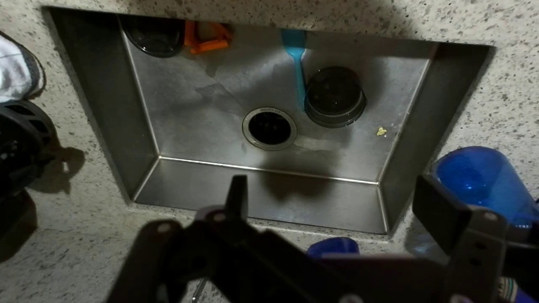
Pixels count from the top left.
is the drain at (268,125) thinner than 0.07 m across
(Y/N) -> N
Identify the one closer to the camera: the drain at (268,125) or the teal utensil. -> the teal utensil
How much distance lies between the drain at (268,125) and the teal utensil at (292,36), point to point? -> 0.198 m
